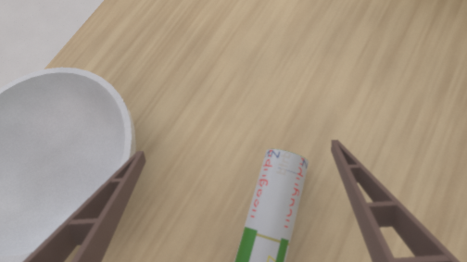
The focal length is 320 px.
Prompt: Determine if the end effector, advanced 0.06 m along its pointing direction, would still be short of the bowl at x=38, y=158.
Response: no

Prompt: What advance is still needed to bring the fingertips level with the point at x=450, y=26 in meters?
Response: roughly 0.068 m

Prompt: how far are the fingertips from the battery in meters?
Response: roughly 0.038 m

Prompt: Is the gripper more to the left than the bowl is?
Response: no

